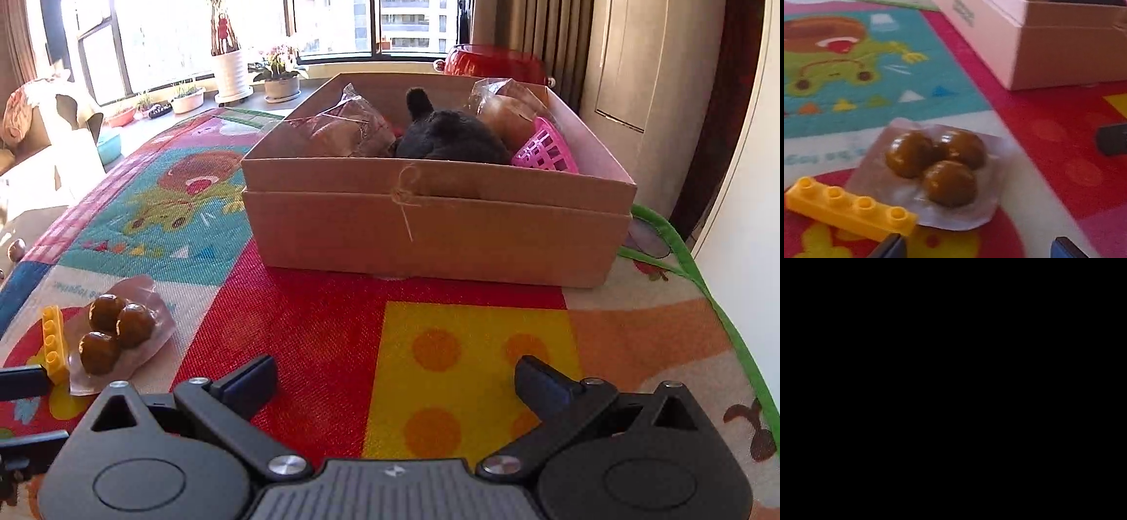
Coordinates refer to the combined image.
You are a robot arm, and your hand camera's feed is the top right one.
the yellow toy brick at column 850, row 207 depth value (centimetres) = 17
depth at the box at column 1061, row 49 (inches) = 11
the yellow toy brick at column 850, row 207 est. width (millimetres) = 18
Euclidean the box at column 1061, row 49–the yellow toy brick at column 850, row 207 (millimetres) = 191
